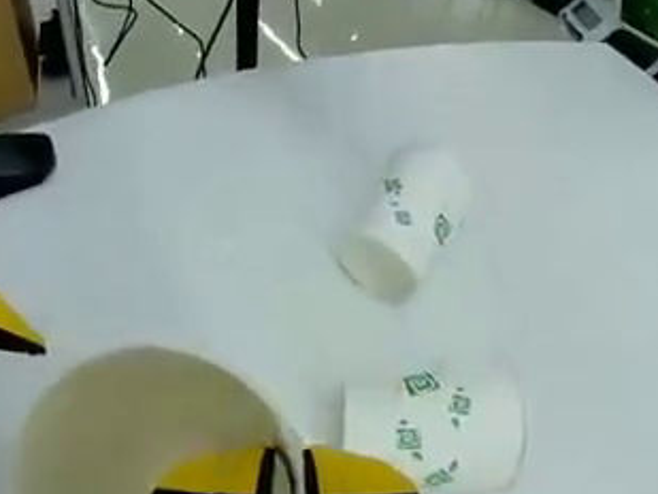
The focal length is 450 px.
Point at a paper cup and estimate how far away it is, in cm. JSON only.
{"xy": [416, 216], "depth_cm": 25.7}
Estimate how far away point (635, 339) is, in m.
0.27
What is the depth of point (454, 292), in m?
0.29
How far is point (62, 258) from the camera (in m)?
0.29
